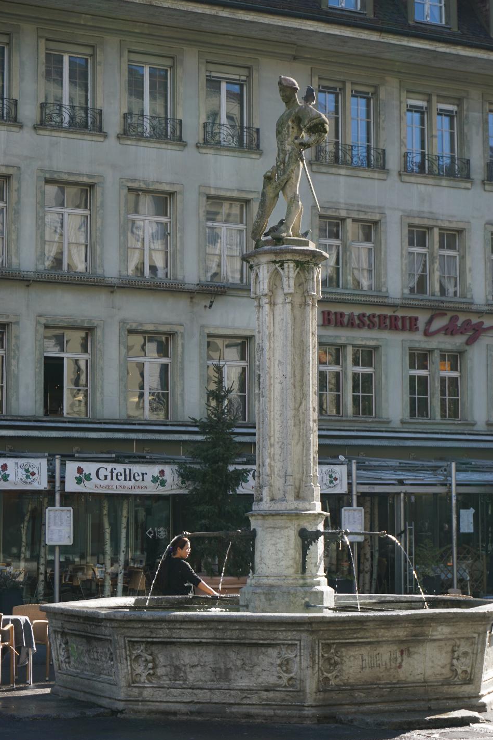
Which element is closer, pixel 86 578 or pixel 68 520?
pixel 68 520

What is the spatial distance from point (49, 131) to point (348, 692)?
64.6 ft

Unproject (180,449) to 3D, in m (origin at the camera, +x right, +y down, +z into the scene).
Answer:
(-1.39, 1.68, 29.60)

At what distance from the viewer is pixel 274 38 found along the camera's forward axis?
31.2 meters

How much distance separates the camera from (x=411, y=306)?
3264cm

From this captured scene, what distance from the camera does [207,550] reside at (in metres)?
26.2

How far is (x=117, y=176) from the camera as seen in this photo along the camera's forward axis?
97.4 feet

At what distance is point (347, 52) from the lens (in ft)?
105

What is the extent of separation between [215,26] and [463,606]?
19012 mm

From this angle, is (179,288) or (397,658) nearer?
(397,658)

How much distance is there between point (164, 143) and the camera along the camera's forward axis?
30.2 meters

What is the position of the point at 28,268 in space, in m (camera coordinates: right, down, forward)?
(-4.46, -2.08, 28.71)

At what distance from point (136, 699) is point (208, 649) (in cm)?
81

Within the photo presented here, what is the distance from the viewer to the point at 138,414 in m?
29.7

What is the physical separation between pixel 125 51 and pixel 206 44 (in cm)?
191

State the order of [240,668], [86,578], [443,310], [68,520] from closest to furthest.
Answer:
[240,668] < [68,520] < [86,578] < [443,310]

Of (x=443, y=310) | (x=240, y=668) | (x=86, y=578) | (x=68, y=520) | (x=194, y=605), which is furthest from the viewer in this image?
(x=443, y=310)

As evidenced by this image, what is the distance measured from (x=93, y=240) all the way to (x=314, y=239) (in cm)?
514

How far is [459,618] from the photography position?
11.8m

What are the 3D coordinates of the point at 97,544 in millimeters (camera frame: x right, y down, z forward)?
(-2996, 3514, 28229)

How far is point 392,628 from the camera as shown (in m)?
11.5

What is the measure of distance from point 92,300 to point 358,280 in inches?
265

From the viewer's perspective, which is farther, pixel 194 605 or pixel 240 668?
pixel 194 605
